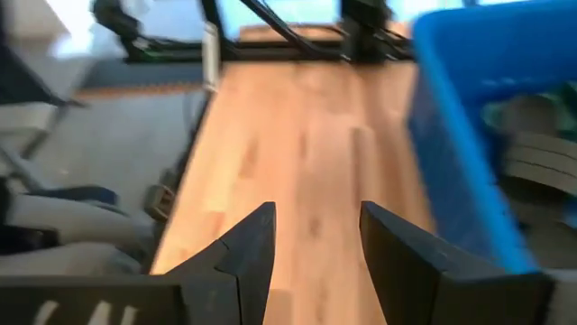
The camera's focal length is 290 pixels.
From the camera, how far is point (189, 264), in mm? 63
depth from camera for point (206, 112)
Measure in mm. 669
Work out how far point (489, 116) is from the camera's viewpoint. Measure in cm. 57.3
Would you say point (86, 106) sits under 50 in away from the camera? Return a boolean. false
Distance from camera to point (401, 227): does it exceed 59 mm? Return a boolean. true
